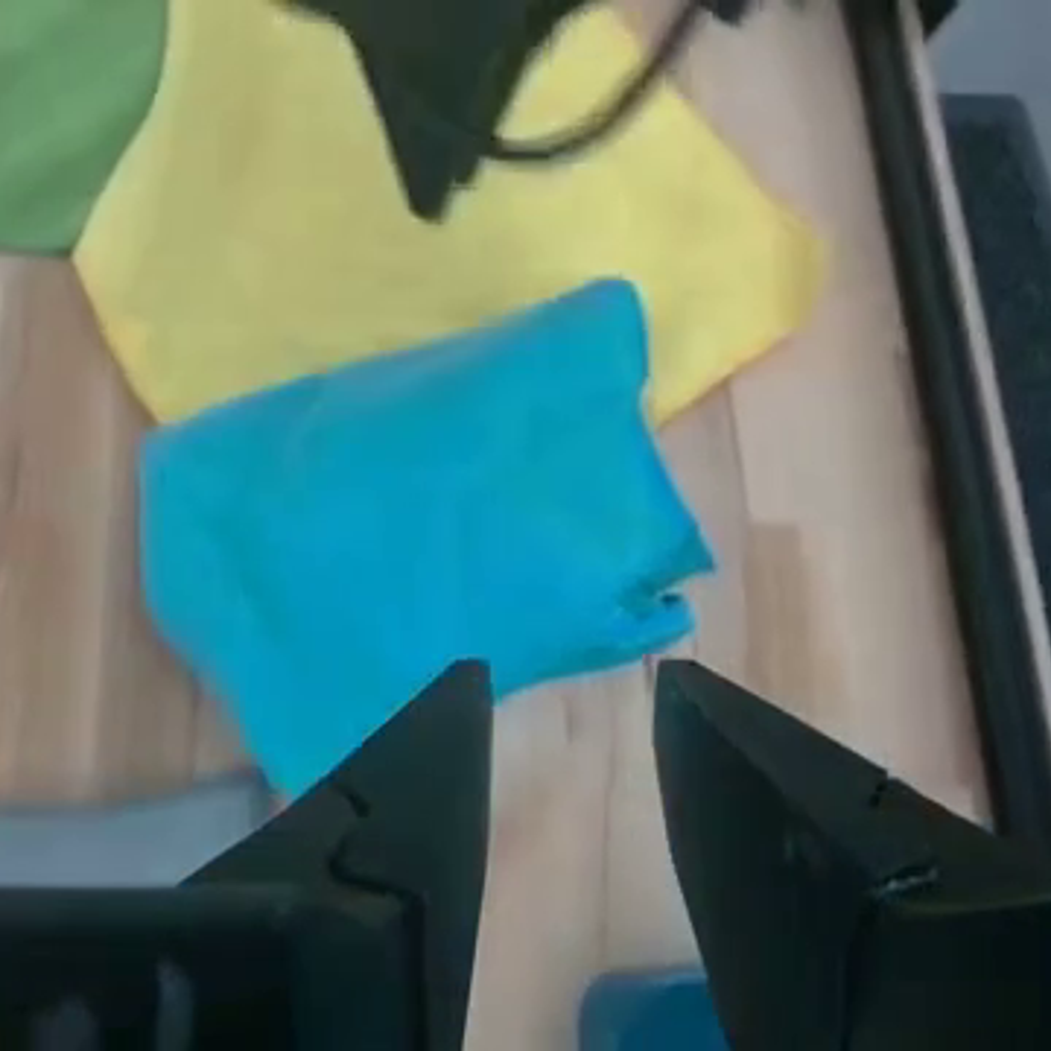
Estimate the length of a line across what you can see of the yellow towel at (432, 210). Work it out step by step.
True size ≈ 31.2 cm
Opposite edges: (94, 210), (783, 210)
Size in the image = 783 − 94 = 689 px
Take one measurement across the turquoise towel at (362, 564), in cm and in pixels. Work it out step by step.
True size ≈ 20.2 cm
Opposite edges: (165, 630), (661, 465)
Size in the image = √((661 − 165)² + (630 − 465)²) = 523 px
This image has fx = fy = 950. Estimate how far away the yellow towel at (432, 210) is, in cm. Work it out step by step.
Depth = focal length × true size ÷ size in the image = 950 × 31.2 ÷ 689 = 43.0 cm
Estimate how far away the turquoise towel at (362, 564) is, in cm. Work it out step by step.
Depth = focal length × true size ÷ size in the image = 950 × 20.2 ÷ 523 = 36.7 cm
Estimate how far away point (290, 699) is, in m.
0.323
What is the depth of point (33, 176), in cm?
38.5
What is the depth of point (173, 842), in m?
0.329
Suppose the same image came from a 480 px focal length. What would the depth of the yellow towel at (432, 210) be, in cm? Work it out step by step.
Depth = focal length × true size ÷ size in the image = 480 × 31.2 ÷ 689 = 21.7 cm
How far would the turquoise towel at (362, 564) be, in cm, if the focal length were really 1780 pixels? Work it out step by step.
Depth = focal length × true size ÷ size in the image = 1780 × 20.2 ÷ 523 = 68.7 cm
